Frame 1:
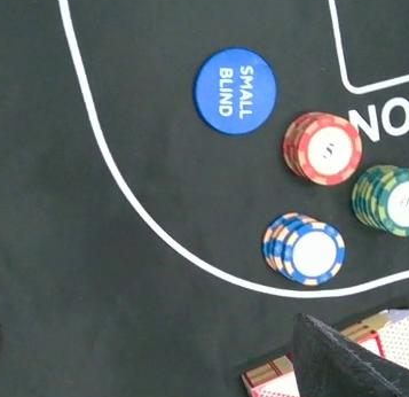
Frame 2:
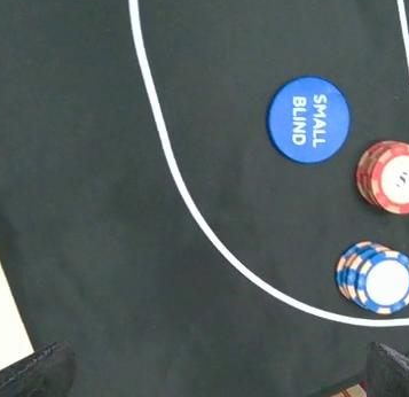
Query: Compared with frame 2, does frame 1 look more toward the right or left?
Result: Right.
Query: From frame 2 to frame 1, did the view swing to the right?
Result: Yes.
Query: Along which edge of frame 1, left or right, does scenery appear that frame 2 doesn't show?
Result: Right.
